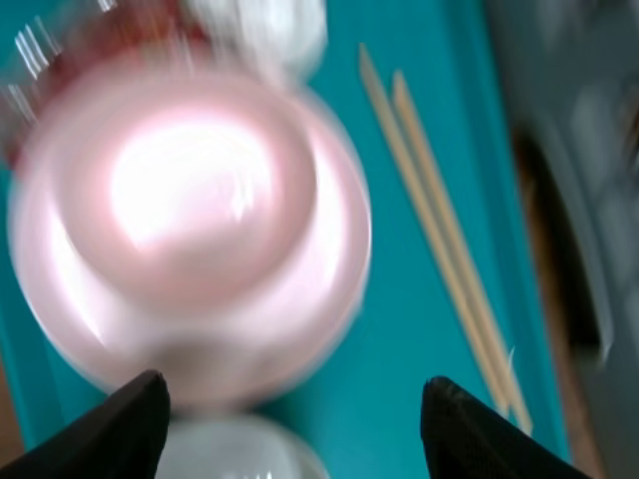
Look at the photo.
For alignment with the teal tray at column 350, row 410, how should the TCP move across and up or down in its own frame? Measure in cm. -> Go 3.3 cm right and 13.7 cm down.
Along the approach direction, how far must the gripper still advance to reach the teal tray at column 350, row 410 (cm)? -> Approx. 12.0 cm.
